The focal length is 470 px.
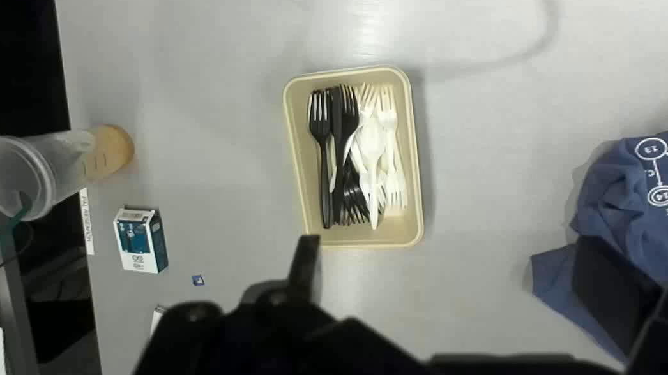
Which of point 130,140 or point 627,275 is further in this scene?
point 130,140

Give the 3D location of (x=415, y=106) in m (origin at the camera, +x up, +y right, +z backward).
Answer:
(0.099, 0.100, -0.570)

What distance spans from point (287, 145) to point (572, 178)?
36.1 centimetres

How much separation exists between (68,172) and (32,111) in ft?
2.296

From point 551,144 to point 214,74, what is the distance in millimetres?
437

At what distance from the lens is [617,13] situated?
1.572ft

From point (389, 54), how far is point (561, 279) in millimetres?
347

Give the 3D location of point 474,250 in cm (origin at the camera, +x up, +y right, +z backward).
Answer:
(-8.3, 18.4, -60.7)

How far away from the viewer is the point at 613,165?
1.595 ft

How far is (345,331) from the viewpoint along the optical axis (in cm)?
9.5

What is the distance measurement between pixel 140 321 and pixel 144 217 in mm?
210

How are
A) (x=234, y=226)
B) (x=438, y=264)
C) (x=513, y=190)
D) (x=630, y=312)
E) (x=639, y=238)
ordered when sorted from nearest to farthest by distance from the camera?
(x=630, y=312)
(x=639, y=238)
(x=513, y=190)
(x=438, y=264)
(x=234, y=226)

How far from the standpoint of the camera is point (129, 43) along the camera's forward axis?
0.658 metres

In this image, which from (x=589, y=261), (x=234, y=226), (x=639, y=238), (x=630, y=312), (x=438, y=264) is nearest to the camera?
(x=630, y=312)

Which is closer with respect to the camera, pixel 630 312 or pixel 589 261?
pixel 630 312

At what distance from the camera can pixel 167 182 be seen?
0.712 metres

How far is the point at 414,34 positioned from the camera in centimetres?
54.5

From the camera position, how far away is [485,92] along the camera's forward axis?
0.542 meters

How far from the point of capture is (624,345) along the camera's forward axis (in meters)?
0.127

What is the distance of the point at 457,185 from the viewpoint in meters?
0.586

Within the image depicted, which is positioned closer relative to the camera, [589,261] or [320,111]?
[589,261]

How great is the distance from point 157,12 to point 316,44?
223 millimetres

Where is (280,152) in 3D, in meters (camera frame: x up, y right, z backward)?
(0.048, -0.073, -0.643)
